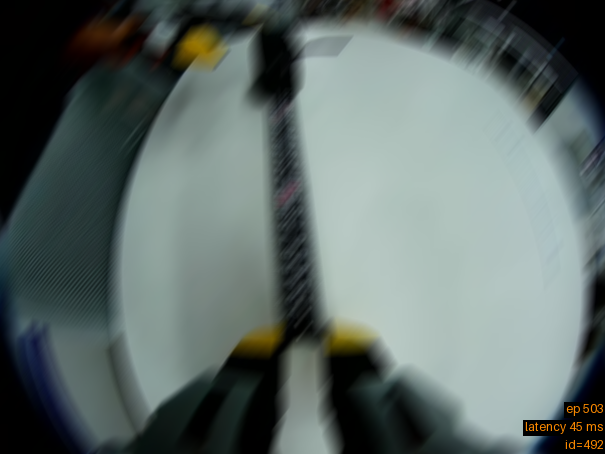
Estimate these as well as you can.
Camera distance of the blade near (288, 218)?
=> 13.7 centimetres
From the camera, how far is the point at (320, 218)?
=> 14.7 centimetres
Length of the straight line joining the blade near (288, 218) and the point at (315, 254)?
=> 3.1 centimetres
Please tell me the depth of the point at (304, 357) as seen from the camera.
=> 11.7 centimetres
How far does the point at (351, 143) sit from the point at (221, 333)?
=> 19.2 centimetres
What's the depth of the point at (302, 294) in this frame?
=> 11.5 centimetres
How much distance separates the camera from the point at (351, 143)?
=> 16.8 centimetres
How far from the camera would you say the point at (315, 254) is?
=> 13.9 centimetres
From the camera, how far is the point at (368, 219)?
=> 14.5 centimetres
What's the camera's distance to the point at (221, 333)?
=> 12.4 centimetres
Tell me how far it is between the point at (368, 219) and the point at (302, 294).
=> 7.4 centimetres
